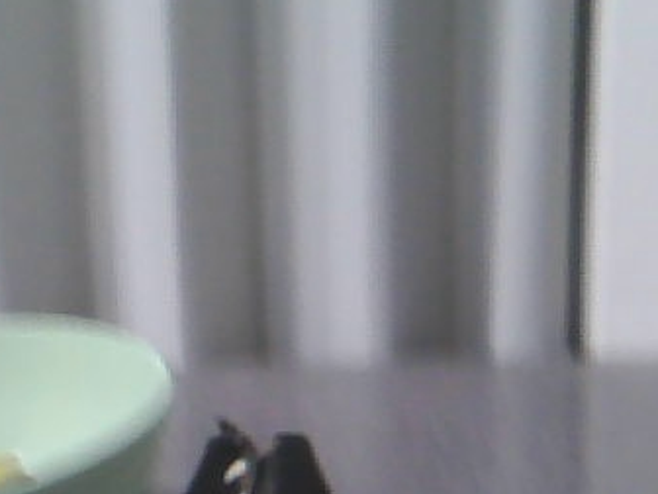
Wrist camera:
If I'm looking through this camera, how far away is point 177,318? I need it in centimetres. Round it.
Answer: 67
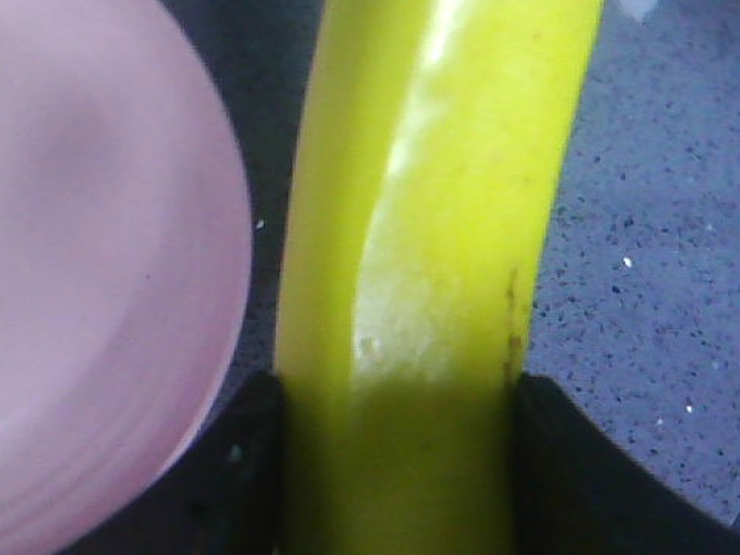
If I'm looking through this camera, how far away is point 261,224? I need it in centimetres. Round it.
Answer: 24
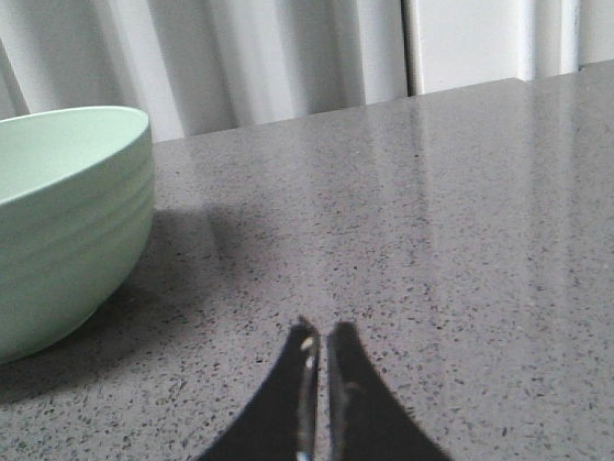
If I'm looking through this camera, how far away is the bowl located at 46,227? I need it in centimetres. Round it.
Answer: 23
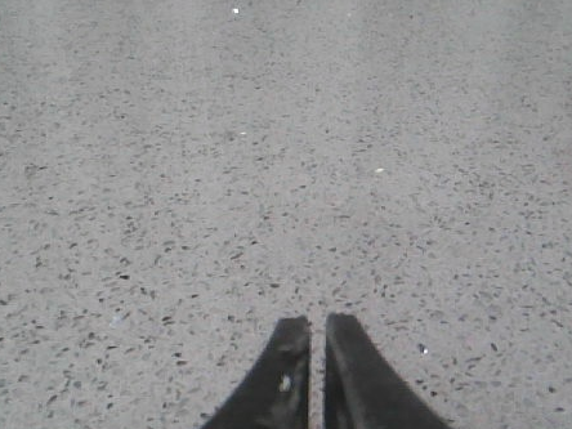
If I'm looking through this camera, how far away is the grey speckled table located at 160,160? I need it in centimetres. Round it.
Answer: 25
